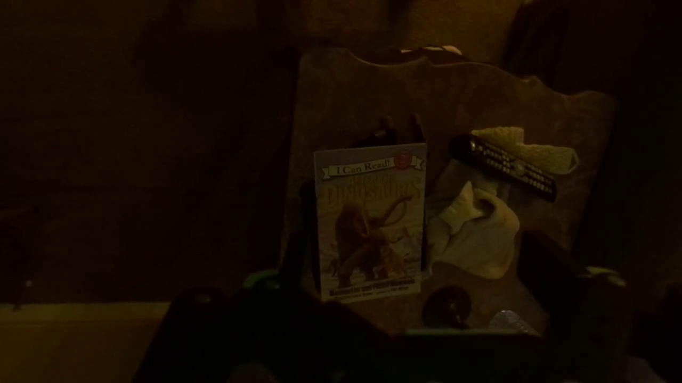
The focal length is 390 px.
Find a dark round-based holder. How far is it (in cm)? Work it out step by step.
Location: (447, 307)
Edge pixels: (422, 307), (471, 307)
Size in the image = 471 - 422 = 49 px
Actual size ≈ 9.1 cm
Distance from the camera = focal length * actual size / size in the image = 390 * 9.1 / 49 = 72.4 cm
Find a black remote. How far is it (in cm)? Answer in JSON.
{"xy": [506, 165], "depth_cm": 56.7}
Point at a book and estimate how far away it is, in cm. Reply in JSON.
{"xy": [372, 223], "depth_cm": 53.7}
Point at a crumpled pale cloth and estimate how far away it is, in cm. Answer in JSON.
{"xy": [480, 234], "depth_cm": 59.8}
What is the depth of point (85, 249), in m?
1.058
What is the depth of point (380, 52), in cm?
52.5
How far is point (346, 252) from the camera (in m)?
0.543
